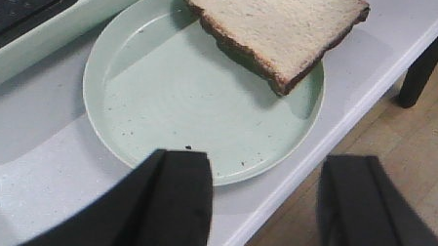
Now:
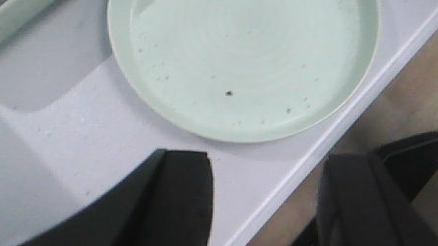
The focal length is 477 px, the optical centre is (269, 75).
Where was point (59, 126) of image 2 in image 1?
[22, 176]
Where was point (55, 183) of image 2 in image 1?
[10, 230]
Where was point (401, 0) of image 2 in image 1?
[347, 73]
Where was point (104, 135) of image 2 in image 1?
[66, 185]
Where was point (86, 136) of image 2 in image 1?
[47, 185]
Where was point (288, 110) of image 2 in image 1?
[242, 163]
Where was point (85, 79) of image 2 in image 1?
[54, 134]
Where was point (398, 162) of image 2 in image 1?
out of view
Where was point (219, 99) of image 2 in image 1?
hidden
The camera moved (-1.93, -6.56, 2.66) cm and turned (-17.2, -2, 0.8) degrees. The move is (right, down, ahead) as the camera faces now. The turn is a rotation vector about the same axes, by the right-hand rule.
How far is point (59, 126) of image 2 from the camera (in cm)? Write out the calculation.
Match in image 1: (22, 176)
Lens distortion: small
Corrected for the turn = (22, 176) rotated by (17.2, 2, -0.8) degrees = (47, 34)
Shift in y = 34 - 126 = -92 px
Pixels from centre = 34 - 75 = -41 px
Depth = (focal length * move down - pixels from centre * move ahead) / shift = (477 * (-6.56) - (-41) * 2.66) / (-92) = (-3129.12 - (-109.06)) / (-92) = -3020.06 / (-92) = 32.8 cm
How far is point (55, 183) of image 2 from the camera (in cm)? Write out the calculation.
Match in image 1: (10, 230)
Lens distortion: small
Corrected for the turn = (10, 230) rotated by (17.2, 2, -0.8) degrees = (44, 84)
Shift in y = 84 - 183 = -99 px
Pixels from centre = 84 - 75 = 9 px
Depth = (focal length * move down - pixels from centre * move ahead) / shift = (477 * (-6.56) - 9 * 2.66) / (-99) = (-3129.12 - 23.94) / (-99) = -3153.06 / (-99) = 31.8 cm
